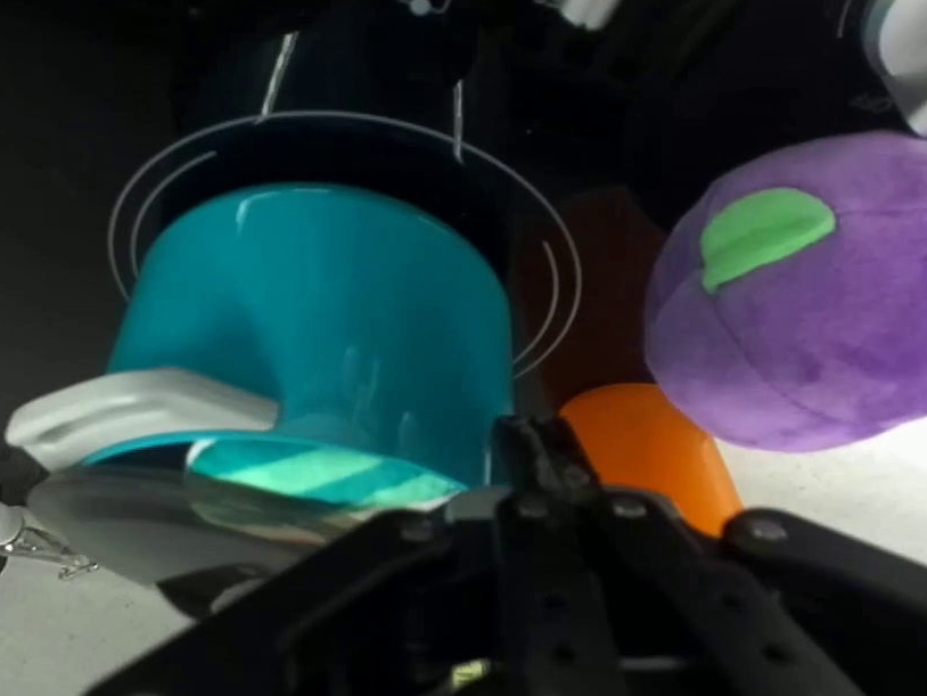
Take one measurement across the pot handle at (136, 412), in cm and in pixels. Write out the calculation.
True size: about 5.2 cm
Edges: (4, 438), (249, 391)
Size in the image = sqrt((249 - 4)^2 + (438 - 391)^2) = 249 px
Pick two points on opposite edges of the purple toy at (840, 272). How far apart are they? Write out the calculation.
True size: about 6.0 cm
Edges: (794, 146), (896, 426)
Size in the image = sqrt((896 - 794)^2 + (426 - 146)^2) = 298 px
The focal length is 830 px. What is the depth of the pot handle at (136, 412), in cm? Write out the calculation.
Depth = focal length * true size / size in the image = 830 * 5.2 / 249 = 17.3 cm
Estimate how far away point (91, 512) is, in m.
0.189
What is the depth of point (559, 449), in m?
0.150
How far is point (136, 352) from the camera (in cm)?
19.1
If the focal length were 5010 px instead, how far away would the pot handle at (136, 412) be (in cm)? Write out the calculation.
Depth = focal length * true size / size in the image = 5010 * 5.2 / 249 = 104.6 cm
